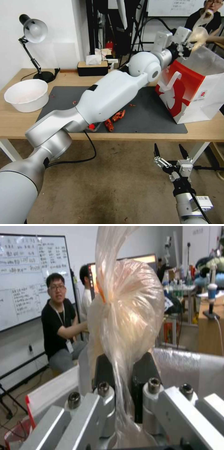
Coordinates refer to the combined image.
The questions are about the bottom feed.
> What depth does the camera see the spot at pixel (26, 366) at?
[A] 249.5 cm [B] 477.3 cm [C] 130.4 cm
A
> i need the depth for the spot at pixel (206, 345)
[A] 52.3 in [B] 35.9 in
A
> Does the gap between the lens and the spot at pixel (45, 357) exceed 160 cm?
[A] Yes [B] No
A
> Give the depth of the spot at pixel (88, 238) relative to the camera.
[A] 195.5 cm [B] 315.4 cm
B
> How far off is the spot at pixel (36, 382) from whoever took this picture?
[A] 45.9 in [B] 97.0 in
B
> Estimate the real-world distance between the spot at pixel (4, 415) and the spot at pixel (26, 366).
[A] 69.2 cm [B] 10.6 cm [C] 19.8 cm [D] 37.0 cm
A
